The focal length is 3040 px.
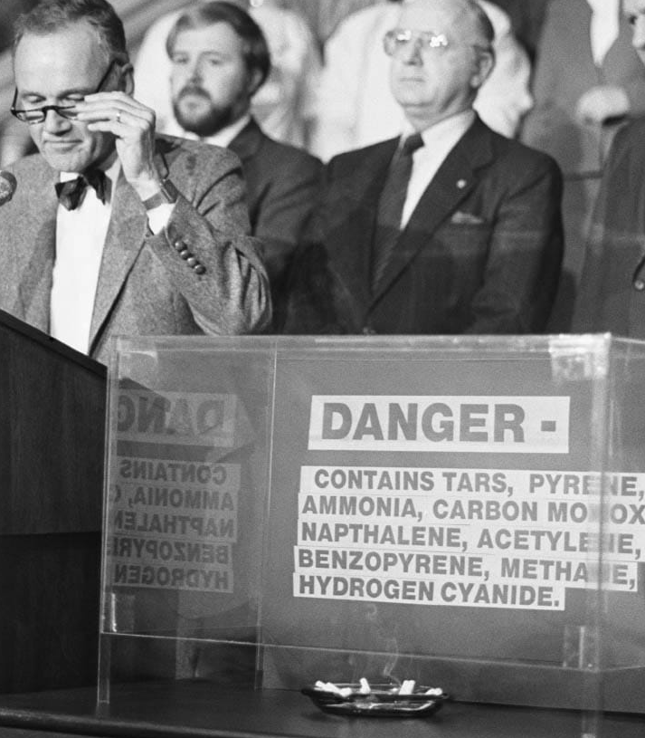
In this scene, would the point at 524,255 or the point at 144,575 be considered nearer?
the point at 144,575

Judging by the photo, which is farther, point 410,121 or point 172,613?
point 410,121

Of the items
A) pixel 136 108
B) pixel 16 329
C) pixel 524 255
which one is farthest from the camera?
pixel 524 255

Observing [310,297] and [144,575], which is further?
[310,297]

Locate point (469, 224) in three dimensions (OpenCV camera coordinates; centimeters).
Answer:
(36, -36, 751)

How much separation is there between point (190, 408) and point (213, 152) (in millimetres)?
1626

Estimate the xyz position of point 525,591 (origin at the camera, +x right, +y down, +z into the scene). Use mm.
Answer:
(227, 249, 3402)

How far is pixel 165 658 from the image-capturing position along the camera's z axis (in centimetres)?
384

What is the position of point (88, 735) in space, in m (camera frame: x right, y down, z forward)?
(-0.26, 0.41, 3.41)

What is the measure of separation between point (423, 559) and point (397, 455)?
0.13 metres

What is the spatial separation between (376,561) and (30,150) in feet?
18.1

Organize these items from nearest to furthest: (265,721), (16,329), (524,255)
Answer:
(265,721) < (16,329) < (524,255)

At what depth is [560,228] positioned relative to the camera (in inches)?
291

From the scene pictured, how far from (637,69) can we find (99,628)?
3.99 metres

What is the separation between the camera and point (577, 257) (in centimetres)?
755

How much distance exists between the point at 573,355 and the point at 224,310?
1427mm

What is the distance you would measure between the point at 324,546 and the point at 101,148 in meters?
1.79

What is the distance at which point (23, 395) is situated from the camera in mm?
3957

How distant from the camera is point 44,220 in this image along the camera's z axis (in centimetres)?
543

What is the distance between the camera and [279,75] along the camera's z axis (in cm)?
854

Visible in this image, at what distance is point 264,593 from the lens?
12.0 feet

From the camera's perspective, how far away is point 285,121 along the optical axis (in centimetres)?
848

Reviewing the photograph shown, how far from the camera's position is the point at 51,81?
503cm
